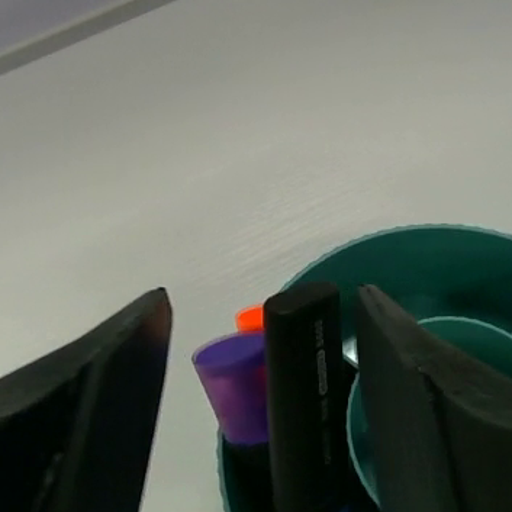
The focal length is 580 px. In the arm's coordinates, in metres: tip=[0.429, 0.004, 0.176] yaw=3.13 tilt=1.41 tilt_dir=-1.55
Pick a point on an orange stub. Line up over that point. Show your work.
Orange stub: pixel (251, 324)
Where the gripper would land: (271, 321)
Offset right in the picture ≈ -0.012 m
Offset up in the picture ≈ 0.010 m
Picture right, in the arm's axes = (cos(yaw), sin(yaw)) = (cos(3.13), sin(3.13)) = (-1.000, 0.012)
Picture up, in the arm's axes = (-sin(yaw), cos(yaw)) = (-0.012, -1.000)
Move = offset right * picture right + offset up * picture up = -0.012 * (-1.000, 0.012) + 0.010 * (-0.012, -1.000) = (0.012, -0.010) m
New position = tip + move = (0.429, 0.004) + (0.012, -0.010) = (0.441, -0.006) m
Length of the move = sqrt(0.012^2 + (-0.010)^2) = 0.016 m
Already lined up (within 0.02 m)? 0.016 < 0.02, so yes
